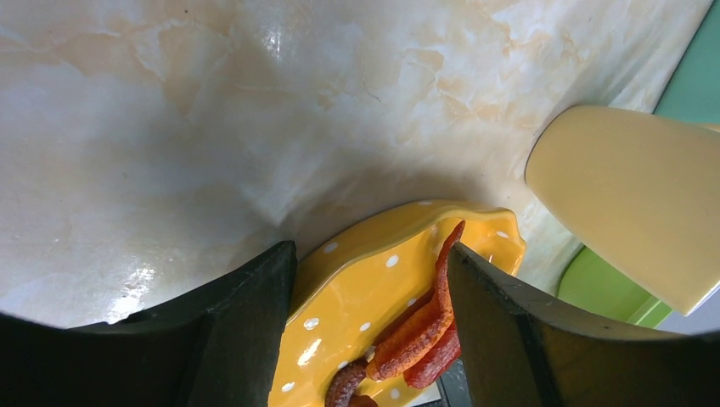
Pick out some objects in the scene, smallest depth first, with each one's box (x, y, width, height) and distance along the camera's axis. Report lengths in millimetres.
beige cup: [526, 106, 194, 209], 165 mm
orange sausage: [367, 220, 98, 161], 202 mm
brown sausage: [324, 358, 44, 49], 207 mm
green bowl: [558, 247, 114, 81], 364 mm

